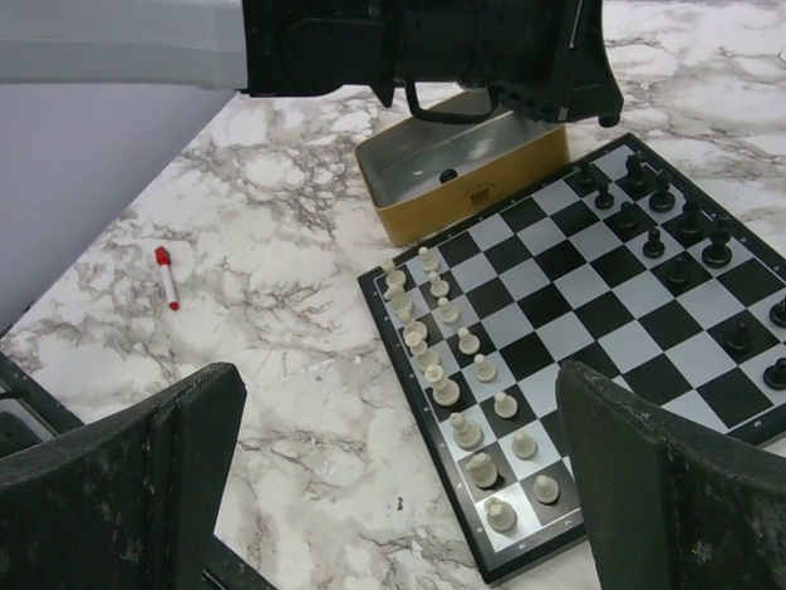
Input: How far forward of the tool tip is the board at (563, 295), along the tool axis? Use a full sentence.
Output: Along the tool axis, the board sits beyond the tool tip by 194 mm.
Input: Where does the black pawn at (777, 373) sit, left or right, with respect to the gripper? Use a full sentence.
Output: To line up with the black pawn at (777, 373), the gripper must shift right.
Input: Report the distance the black pawn at (777, 373) lies ahead of the fingertips along the gripper's heading. Use a full sentence.
Output: The fingertips would come level with the black pawn at (777, 373) after a forward move of 96 mm.
Input: can u tell if the board is left or right of gripper
Use a full sentence.
Output: Compared with the jaws, the board is off to the right.
